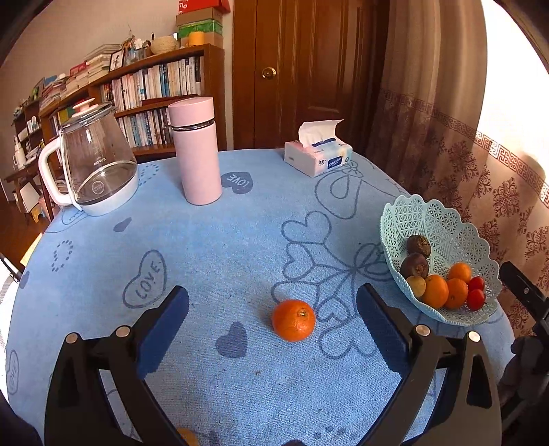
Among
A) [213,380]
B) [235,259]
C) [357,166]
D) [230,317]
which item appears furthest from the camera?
[357,166]

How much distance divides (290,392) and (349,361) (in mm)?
63

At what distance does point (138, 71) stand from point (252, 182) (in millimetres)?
1092

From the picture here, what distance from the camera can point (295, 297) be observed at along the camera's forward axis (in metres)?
0.214

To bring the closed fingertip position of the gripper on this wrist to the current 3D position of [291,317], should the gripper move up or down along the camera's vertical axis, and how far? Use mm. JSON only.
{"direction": "down", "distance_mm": 42}

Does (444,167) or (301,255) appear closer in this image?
(301,255)

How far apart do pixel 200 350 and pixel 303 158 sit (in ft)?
1.197

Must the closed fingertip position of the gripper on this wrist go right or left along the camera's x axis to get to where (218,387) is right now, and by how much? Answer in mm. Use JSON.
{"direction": "left", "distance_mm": 46}

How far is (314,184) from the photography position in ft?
1.238

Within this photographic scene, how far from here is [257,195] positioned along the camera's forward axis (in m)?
0.346

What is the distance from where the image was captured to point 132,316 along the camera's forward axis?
0.176m

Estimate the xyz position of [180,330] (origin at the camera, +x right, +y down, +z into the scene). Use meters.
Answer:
(-0.091, 0.103, 0.176)

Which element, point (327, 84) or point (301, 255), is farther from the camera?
point (327, 84)

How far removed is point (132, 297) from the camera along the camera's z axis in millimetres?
193

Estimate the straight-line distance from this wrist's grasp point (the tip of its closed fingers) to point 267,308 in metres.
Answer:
0.087

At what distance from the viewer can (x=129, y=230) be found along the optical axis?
267 mm

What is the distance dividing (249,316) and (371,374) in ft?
0.447

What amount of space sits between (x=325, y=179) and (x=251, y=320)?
300mm

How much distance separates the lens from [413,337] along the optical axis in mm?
61

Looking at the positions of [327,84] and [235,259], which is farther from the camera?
[327,84]

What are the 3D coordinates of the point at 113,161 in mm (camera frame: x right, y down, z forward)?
(-283, -115, 284)

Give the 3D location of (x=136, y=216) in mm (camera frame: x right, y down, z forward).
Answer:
(-222, -16, 293)

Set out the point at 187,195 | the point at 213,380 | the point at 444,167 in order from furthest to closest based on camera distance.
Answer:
the point at 444,167 → the point at 187,195 → the point at 213,380

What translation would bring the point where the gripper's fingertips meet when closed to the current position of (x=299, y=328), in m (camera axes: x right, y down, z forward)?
(0.022, 0.051, 0.032)

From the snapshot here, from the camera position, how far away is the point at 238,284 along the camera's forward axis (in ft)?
0.729

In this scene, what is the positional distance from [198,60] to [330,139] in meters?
0.845

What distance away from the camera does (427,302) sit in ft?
0.596
